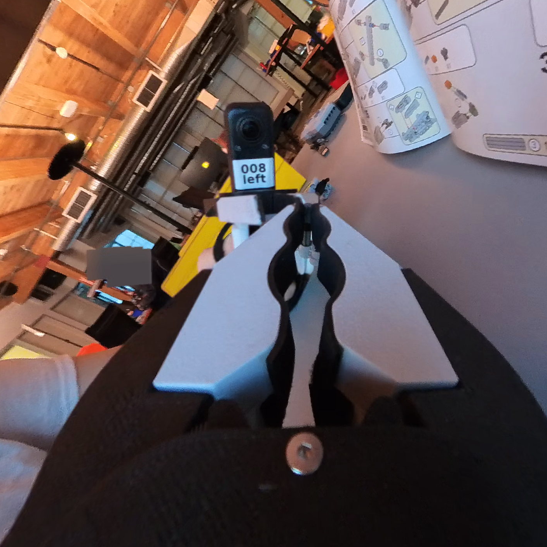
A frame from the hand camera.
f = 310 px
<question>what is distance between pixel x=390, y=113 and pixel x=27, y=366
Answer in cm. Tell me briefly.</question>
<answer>The direct distance between pixel x=390, y=113 and pixel x=27, y=366 works out to 47.9 cm.</answer>
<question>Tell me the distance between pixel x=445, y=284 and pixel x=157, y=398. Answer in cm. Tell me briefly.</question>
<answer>Pixel x=445, y=284 and pixel x=157, y=398 are 13.7 cm apart.</answer>
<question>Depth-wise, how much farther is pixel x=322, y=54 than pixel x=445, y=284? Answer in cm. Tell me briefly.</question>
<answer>From the camera, pixel x=322, y=54 is more distant than pixel x=445, y=284 by 351.4 cm.</answer>
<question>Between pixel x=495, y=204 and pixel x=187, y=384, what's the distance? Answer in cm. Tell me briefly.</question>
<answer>The distance separating pixel x=495, y=204 and pixel x=187, y=384 is roughly 15.9 cm.</answer>
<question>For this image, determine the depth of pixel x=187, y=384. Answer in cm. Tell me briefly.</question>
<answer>Pixel x=187, y=384 has a depth from the camera of 7.0 cm.</answer>
